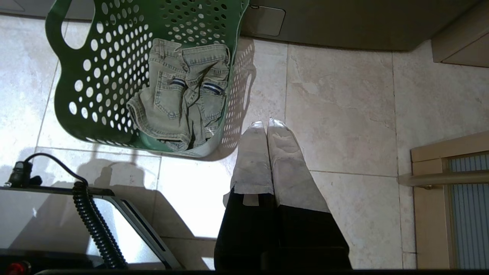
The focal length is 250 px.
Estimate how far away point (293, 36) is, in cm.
73.8
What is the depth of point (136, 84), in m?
0.621
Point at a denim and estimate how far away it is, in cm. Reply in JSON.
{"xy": [175, 107], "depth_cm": 64.0}
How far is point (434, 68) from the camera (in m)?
0.779
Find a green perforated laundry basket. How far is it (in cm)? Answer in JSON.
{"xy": [104, 68], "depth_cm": 48.7}
